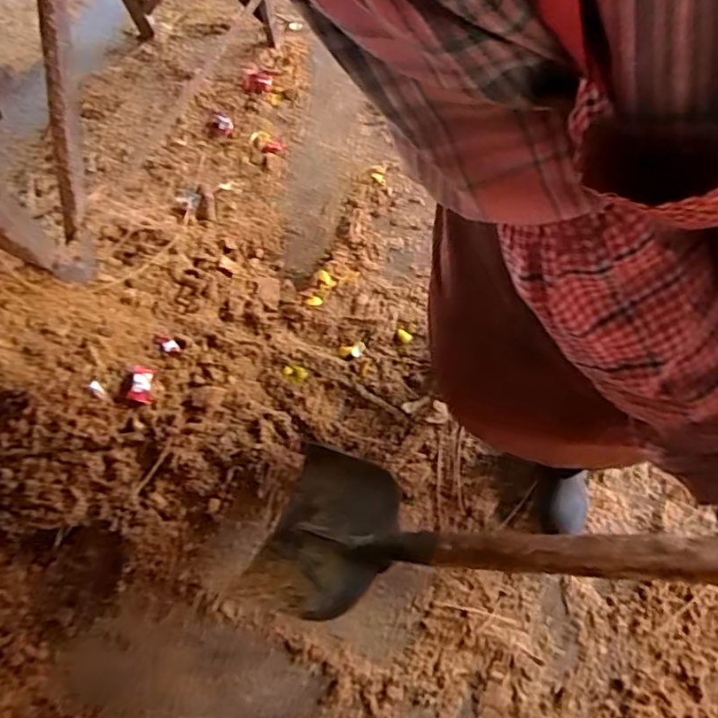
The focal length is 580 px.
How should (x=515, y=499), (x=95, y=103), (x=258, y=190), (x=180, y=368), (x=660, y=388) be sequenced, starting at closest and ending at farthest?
(x=660, y=388)
(x=515, y=499)
(x=180, y=368)
(x=258, y=190)
(x=95, y=103)

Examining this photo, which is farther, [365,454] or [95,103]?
[95,103]

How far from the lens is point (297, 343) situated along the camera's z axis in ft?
4.370

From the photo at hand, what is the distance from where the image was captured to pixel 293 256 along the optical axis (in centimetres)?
148.2

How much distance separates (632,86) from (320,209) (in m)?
1.413

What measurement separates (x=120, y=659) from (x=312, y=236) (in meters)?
0.957

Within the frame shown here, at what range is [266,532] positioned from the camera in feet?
3.884

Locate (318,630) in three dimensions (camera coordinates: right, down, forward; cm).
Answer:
(-6.3, 46.8, 111.1)

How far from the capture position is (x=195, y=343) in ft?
4.247

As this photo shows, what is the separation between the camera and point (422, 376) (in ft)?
4.214

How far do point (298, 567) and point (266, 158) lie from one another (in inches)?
43.86

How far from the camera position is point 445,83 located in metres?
0.198

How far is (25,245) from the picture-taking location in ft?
3.846

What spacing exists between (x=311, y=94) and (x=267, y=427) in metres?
1.085

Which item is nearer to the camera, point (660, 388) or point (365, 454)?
point (660, 388)

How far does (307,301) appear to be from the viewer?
1382mm

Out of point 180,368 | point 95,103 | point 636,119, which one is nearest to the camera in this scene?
point 636,119

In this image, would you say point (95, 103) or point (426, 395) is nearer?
point (426, 395)

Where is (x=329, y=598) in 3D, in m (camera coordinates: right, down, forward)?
(-0.037, 0.354, 0.945)

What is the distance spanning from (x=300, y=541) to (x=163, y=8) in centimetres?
199.7

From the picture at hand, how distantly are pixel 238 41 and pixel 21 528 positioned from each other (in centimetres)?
158.3

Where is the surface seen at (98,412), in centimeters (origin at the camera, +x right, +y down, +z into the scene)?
(-48.3, 9.0, 119.0)

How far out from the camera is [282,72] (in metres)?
1.836
